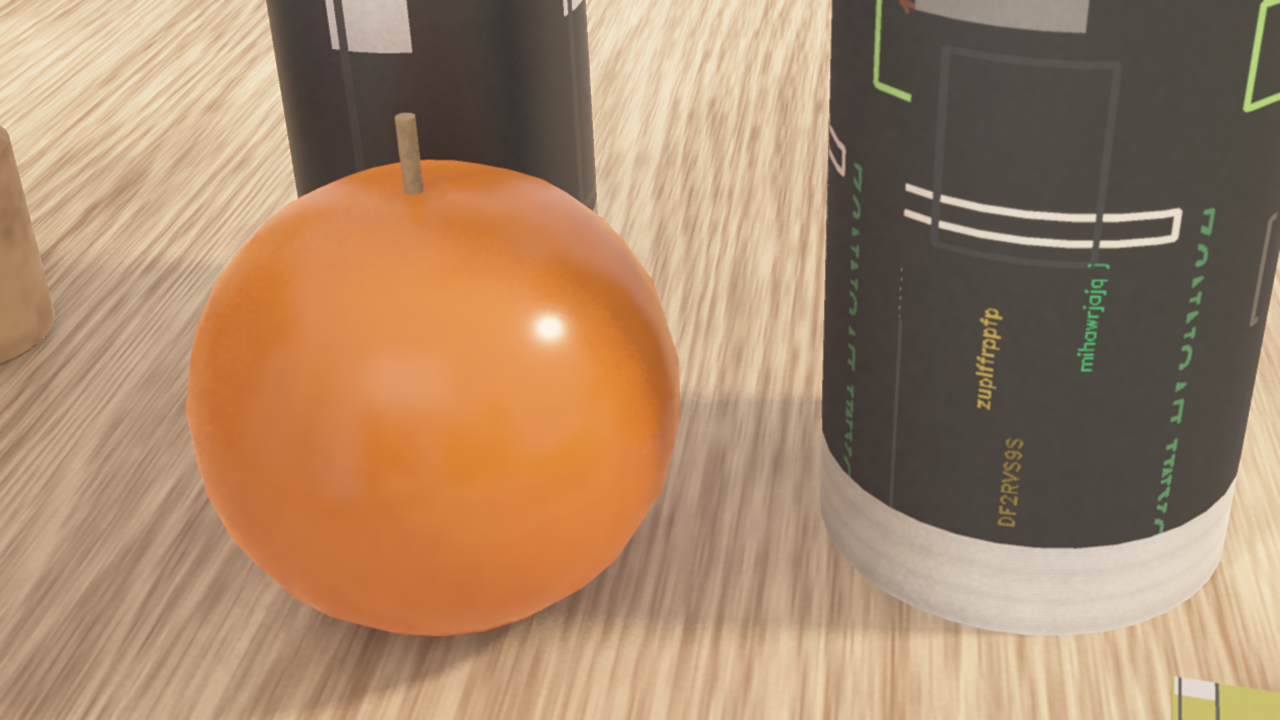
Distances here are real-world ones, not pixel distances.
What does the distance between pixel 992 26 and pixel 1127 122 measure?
0.02 m

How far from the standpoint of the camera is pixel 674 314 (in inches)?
11.80

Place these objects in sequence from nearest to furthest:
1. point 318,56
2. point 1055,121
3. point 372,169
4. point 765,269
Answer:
point 1055,121 → point 372,169 → point 318,56 → point 765,269

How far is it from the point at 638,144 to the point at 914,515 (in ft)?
0.56

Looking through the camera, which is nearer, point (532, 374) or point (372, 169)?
point (532, 374)

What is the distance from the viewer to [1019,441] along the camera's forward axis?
204 mm

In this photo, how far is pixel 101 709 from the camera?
0.700 ft

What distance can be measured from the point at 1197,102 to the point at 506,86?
0.11 metres

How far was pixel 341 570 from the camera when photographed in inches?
7.72

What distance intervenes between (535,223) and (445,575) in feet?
0.15

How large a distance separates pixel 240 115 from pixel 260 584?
189 mm

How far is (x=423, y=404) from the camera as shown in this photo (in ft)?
0.61

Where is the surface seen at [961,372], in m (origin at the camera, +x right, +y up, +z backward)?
(0.041, -0.002, -0.202)

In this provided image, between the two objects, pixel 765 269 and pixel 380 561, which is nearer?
pixel 380 561

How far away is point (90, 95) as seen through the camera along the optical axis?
409 mm

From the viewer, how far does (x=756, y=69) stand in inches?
16.04

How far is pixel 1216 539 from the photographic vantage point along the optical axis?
22.4cm

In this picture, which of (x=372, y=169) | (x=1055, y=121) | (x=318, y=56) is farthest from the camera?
(x=318, y=56)

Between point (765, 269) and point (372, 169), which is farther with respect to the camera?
point (765, 269)

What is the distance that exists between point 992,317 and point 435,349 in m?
0.07

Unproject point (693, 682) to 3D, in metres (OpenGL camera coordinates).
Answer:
(0.007, -0.043, -0.214)

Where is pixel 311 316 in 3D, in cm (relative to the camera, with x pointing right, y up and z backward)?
(-3.9, 0.5, -19.1)

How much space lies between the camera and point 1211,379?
203 millimetres
